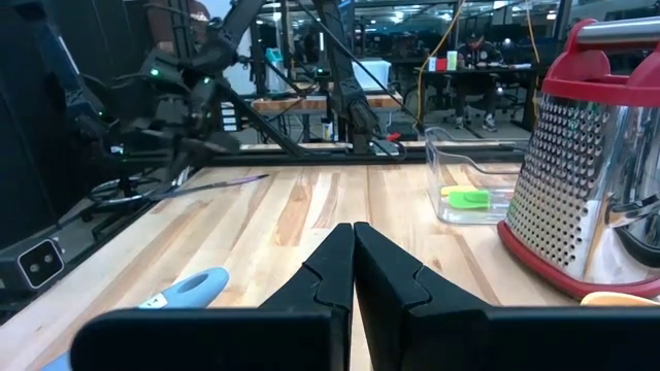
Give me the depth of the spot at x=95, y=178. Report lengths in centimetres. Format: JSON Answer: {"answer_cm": 271.3}
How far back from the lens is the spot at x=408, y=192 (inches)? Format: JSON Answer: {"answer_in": 23.6}
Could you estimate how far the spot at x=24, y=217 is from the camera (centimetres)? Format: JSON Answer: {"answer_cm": 213.1}
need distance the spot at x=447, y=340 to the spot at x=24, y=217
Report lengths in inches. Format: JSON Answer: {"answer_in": 113.6}
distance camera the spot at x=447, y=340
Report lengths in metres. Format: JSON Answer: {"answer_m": 0.041}
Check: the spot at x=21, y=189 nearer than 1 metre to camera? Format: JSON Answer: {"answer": false}
